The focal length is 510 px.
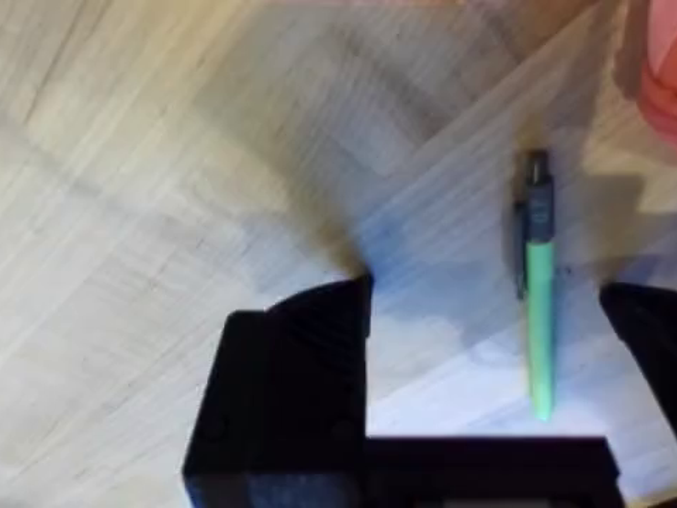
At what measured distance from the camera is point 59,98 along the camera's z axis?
16.2cm

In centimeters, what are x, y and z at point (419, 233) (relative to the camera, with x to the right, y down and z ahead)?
(3.0, -0.8, 18.8)

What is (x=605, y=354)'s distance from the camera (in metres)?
0.223

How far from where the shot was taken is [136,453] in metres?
0.284

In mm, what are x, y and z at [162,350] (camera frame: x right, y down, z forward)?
(-77, 43, 232)

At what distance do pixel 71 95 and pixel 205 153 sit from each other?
4.1 cm

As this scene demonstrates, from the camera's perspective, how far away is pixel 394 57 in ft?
0.491

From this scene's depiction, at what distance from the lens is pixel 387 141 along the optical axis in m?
0.166

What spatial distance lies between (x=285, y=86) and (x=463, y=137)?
5.8 cm

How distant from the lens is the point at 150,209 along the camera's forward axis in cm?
18.6

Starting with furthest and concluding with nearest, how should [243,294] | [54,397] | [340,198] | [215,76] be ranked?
1. [54,397]
2. [243,294]
3. [340,198]
4. [215,76]

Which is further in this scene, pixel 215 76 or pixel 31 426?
pixel 31 426

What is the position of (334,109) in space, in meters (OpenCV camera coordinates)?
(-0.001, -0.045, 0.160)

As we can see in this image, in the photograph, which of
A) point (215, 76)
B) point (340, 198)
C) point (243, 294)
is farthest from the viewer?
point (243, 294)

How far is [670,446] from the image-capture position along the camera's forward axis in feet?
0.872

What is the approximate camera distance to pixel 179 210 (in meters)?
0.186

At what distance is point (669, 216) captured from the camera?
178 millimetres

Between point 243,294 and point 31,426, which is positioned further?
point 31,426

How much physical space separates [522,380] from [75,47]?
8.53 inches

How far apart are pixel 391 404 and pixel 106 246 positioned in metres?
0.146

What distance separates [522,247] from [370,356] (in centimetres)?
8.5

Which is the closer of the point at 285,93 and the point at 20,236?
the point at 285,93

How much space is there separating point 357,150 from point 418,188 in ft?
0.083
